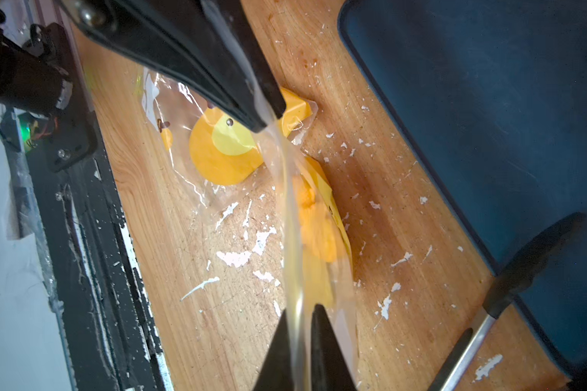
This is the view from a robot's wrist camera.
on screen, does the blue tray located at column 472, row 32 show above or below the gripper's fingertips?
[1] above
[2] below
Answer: [1]
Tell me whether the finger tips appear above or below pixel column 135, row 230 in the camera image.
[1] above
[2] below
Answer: [2]
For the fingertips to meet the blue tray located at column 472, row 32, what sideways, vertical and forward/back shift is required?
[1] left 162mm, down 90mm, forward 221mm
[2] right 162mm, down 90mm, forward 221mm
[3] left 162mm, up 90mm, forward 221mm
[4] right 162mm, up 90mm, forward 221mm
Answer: [4]
